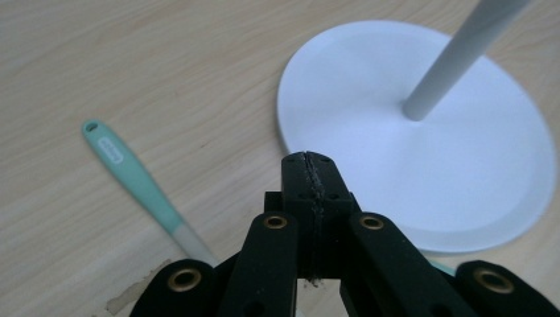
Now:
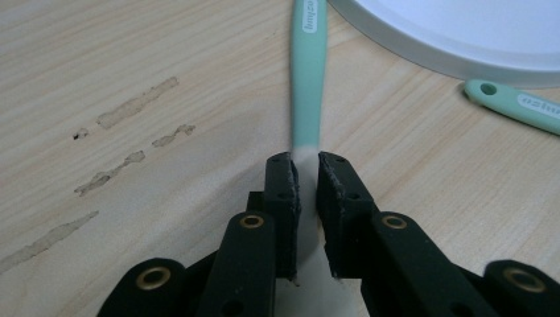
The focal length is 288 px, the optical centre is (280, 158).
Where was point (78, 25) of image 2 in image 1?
[88, 205]
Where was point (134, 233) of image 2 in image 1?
out of view
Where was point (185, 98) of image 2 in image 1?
hidden
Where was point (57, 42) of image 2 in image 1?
[70, 224]
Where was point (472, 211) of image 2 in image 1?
out of view
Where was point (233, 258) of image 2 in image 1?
on the gripper
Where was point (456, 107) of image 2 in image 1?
hidden
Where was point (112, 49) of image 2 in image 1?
[117, 229]
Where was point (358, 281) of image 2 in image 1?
on the gripper
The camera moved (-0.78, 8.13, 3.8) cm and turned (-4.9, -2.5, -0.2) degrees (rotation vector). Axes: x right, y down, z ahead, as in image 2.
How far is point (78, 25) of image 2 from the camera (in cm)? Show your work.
Same point in image 1: (88, 205)
Lens distortion: small
With the camera's turn undone = (88, 205) rotated by (4.9, 2.5, 0.2) degrees = (107, 178)
Disparity in y = 178 - 25 = 153 px
Pixels from centre = 178 - 158 = 20 px
Depth = (focal length * move down - pixels from centre * move ahead) / disparity = (288 * 8.13 - 20 * 3.8) / 153 = (2341.44 - 76) / 153 = 2265.44 / 153 = 14.8 cm
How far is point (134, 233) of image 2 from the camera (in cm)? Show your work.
Same point in image 1: out of view, so can't triangulate
Depth by eye: about 10.6 cm
